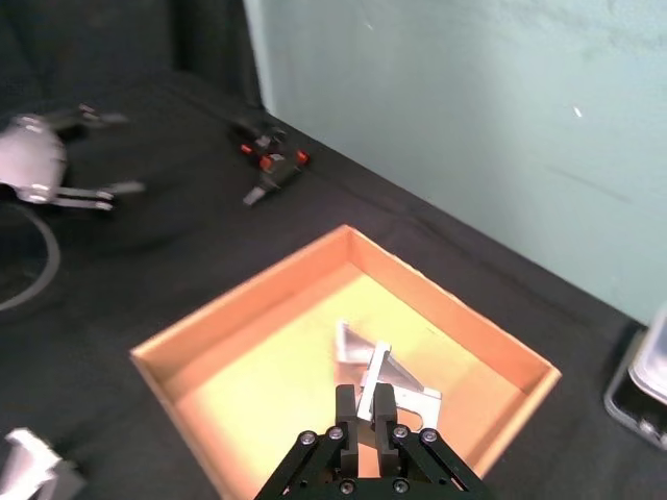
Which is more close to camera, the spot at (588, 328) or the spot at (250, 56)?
The spot at (588, 328).

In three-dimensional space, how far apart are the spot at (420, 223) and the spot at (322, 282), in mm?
Approx. 133 millimetres.

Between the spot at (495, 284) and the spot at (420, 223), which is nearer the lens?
The spot at (495, 284).

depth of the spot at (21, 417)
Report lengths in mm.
Approx. 277 millimetres.

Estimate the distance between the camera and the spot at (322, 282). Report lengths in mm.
Approx. 370 millimetres.

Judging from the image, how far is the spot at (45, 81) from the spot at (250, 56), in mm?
Approx. 418 millimetres.

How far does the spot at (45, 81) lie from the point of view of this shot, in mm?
Approx. 694 millimetres.

